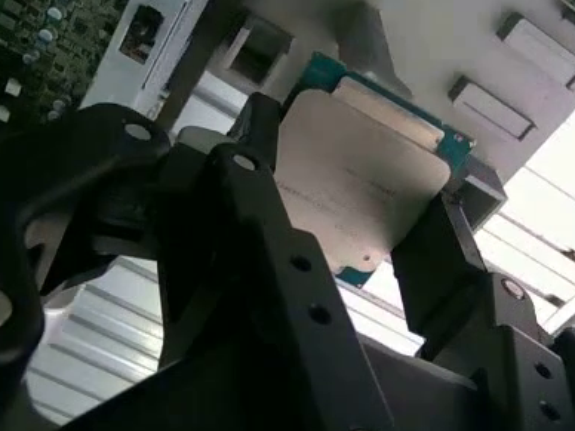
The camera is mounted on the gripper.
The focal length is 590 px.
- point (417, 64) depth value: 14in
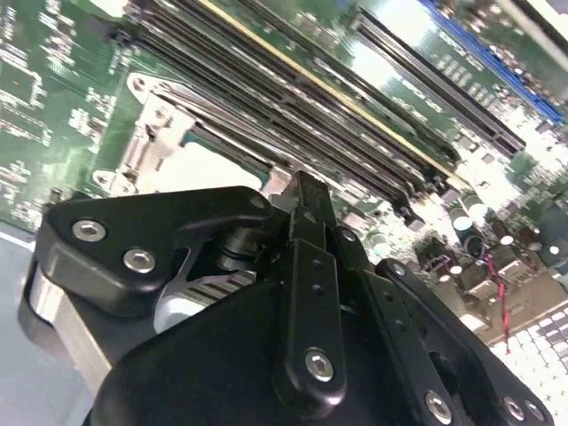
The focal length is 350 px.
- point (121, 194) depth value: 7in
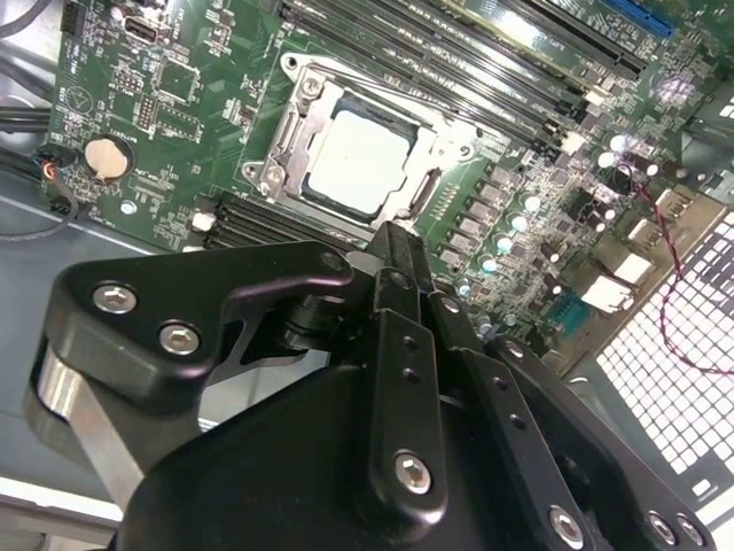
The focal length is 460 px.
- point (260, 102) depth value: 9in
